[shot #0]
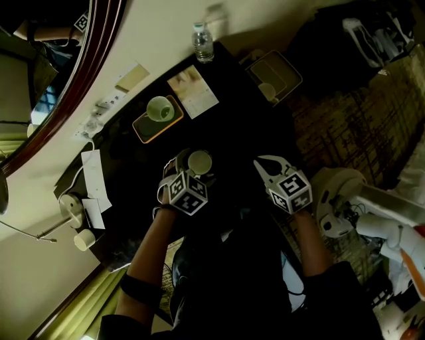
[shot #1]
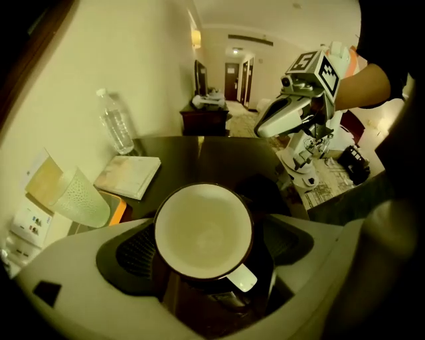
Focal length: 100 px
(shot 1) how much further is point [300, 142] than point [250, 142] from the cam Point [300, 142] is 38.6 cm farther back.
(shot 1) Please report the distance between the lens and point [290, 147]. Estimated at 83.4 cm.
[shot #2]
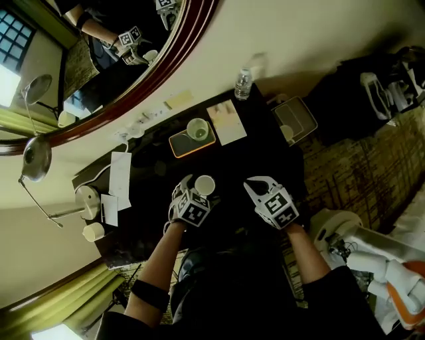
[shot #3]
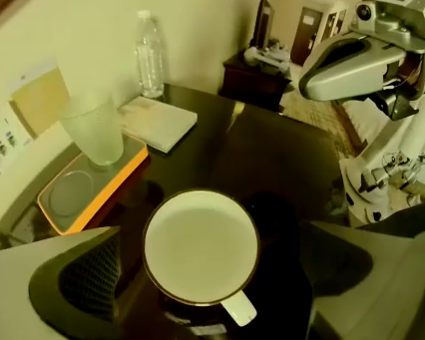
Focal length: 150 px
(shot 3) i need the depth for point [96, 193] 17.8 cm or so.
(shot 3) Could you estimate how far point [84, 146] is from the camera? The camera is 16.2 cm from point [84, 146].
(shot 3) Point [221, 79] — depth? Depth: 106.3 cm.
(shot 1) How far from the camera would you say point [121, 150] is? Estimated at 27.9 cm.
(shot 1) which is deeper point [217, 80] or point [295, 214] Point [217, 80] is further away.
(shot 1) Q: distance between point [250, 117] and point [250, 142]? Somewhere around 297.0 cm.
